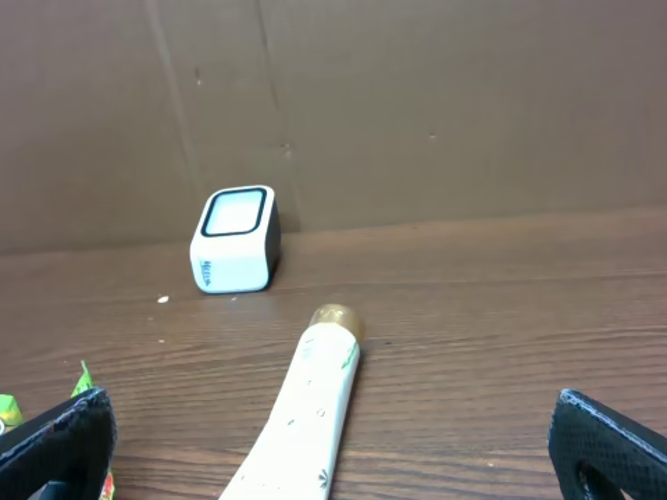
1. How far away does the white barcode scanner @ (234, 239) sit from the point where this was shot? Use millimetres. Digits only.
504
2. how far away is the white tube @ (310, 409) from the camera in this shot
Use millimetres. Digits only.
300
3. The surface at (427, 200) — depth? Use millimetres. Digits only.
609
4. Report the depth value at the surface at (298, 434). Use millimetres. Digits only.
287
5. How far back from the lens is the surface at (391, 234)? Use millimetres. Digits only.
601
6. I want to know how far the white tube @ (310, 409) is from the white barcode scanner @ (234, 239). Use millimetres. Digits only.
254
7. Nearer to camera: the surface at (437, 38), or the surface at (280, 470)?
surface at (280, 470)
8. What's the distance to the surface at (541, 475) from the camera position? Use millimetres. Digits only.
269
